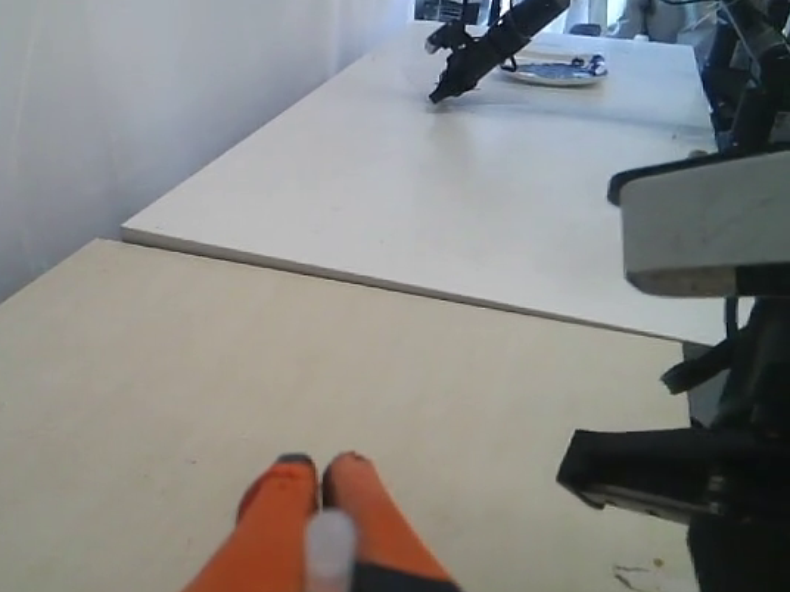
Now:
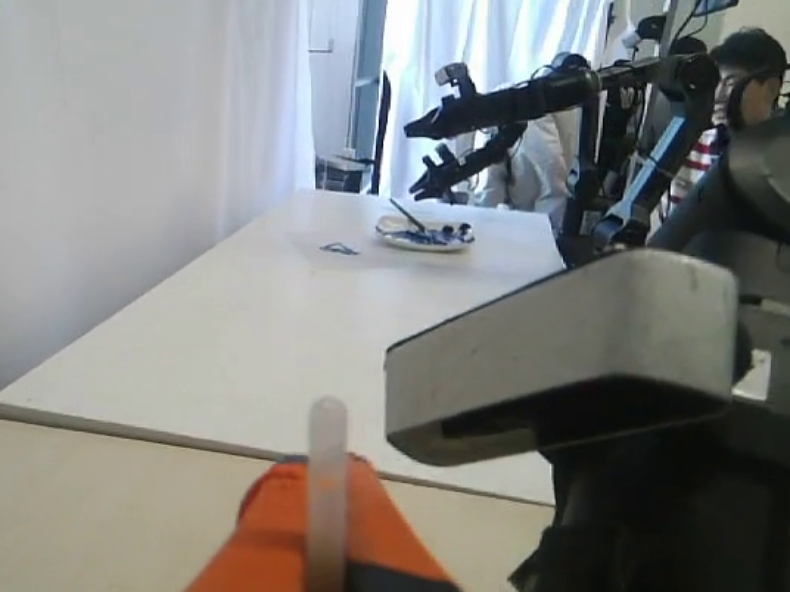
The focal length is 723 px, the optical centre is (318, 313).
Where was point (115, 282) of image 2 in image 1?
[229, 116]
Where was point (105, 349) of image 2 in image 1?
[223, 182]
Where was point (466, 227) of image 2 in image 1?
[598, 60]
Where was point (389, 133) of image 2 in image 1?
out of view
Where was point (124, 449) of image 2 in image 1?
[247, 274]
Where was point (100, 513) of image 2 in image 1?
[229, 329]
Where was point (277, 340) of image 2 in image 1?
[392, 177]
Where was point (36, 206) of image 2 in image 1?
[153, 33]
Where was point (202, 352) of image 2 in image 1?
[317, 187]
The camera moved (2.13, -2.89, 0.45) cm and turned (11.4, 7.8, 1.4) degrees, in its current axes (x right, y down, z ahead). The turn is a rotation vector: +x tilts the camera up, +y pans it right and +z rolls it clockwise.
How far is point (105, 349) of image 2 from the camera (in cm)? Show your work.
Match in image 1: (223, 182)
Lens distortion: small
With the camera's turn undone = (223, 182) rotated by (-11.4, -7.8, -1.4) degrees = (121, 329)
Disparity in y = 329 − 349 = -20 px
Pixels from centre = 329 − 313 = 16 px
Depth = (focal length × move down − pixels from centre × move ahead) ÷ disparity = (723 × (-2.89) − 16 × 0.45) ÷ (-20) = (-2089.47 − 7.2) ÷ (-20) = -2096.67 ÷ (-20) = 104.8 cm
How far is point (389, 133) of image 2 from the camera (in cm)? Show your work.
Match in image 1: out of view, so can't triangulate
Depth by eye ≈ 363.0 cm
